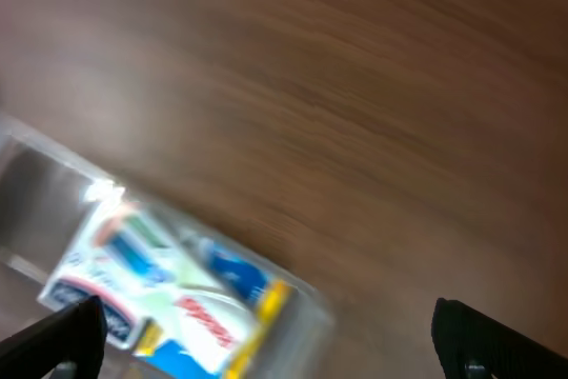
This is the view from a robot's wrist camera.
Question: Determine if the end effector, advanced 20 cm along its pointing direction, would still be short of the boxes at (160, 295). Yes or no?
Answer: No.

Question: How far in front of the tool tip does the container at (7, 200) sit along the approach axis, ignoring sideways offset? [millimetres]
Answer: 202 mm.

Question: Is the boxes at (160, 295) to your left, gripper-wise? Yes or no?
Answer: Yes.

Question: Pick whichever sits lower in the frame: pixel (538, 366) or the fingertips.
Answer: Pixel (538, 366).

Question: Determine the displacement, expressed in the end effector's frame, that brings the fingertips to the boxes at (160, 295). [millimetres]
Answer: 81 mm left, 92 mm down, 109 mm forward.

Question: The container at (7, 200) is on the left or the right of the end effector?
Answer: Left.

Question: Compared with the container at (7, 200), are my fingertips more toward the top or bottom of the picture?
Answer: Bottom.

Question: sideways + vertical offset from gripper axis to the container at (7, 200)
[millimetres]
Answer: 248 mm left, 67 mm down.

